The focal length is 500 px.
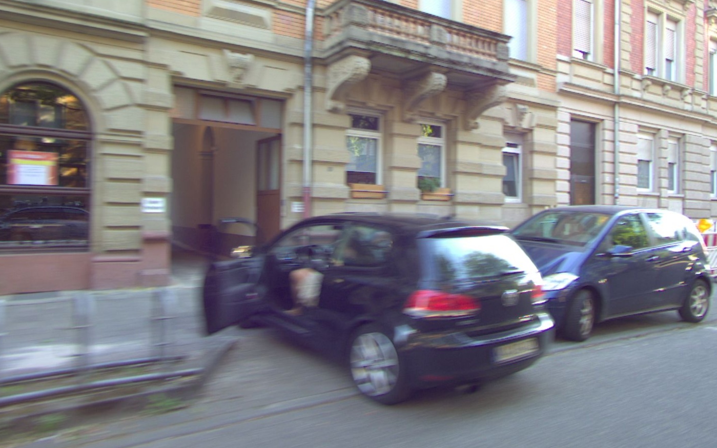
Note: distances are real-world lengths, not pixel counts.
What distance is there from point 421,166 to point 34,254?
321 inches

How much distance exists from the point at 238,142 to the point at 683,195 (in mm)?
15694

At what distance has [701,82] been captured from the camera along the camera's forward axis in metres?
19.2

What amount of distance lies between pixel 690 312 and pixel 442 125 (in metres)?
6.48

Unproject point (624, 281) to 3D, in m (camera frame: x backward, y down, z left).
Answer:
(-6.65, 0.69, -3.38)

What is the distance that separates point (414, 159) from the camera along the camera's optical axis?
11.3 metres

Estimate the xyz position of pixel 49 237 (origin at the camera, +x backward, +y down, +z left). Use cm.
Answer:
(-881, 23, 553)

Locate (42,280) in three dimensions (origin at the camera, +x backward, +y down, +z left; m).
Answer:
(-7.64, 0.84, 4.90)

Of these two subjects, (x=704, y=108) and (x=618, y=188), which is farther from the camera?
(x=704, y=108)

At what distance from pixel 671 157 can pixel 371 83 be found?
1331 cm

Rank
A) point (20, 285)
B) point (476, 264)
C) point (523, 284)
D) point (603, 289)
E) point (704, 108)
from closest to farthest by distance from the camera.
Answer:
point (523, 284) → point (476, 264) → point (603, 289) → point (20, 285) → point (704, 108)

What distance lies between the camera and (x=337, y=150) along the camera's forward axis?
33.1 feet

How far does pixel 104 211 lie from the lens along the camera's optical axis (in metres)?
7.97

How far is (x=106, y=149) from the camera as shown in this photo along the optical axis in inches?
314

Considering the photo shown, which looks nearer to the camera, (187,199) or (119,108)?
(119,108)

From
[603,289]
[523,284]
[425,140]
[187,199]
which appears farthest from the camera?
[187,199]

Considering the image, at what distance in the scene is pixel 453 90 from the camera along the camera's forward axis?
12.0 meters

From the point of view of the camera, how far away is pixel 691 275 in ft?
24.9

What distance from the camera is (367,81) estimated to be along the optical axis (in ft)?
34.3

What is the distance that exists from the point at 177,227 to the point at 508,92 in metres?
11.4

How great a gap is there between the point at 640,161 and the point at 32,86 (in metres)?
17.8

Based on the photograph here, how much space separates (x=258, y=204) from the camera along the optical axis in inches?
428

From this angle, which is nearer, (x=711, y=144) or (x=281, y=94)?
(x=281, y=94)
